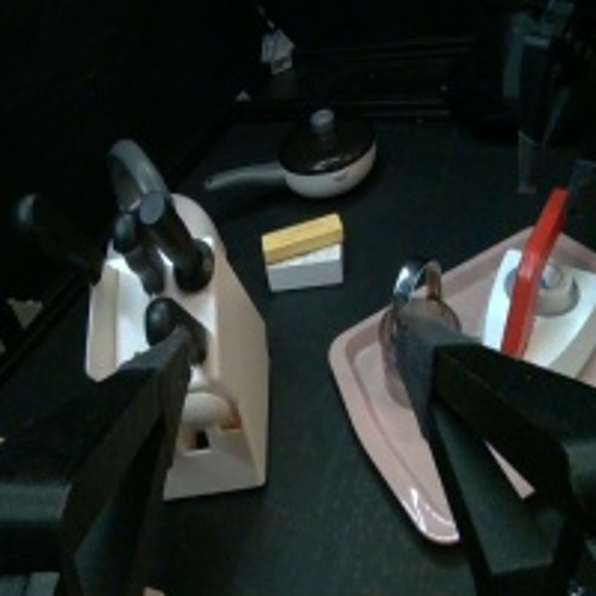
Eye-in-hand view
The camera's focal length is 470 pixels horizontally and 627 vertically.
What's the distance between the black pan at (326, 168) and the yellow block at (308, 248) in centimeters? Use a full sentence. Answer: The Euclidean distance from the black pan at (326, 168) to the yellow block at (308, 248) measures 11.1 cm.
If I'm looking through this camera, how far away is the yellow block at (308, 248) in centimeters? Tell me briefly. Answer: The yellow block at (308, 248) sits 48.6 cm from the camera.
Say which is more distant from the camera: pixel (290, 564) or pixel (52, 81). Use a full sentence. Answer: From the camera's viewpoint, the farther of pixel (290, 564) and pixel (52, 81) is pixel (52, 81).
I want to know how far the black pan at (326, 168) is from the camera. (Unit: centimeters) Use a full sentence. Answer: The camera sees the black pan at (326, 168) at a depth of 56.0 cm.
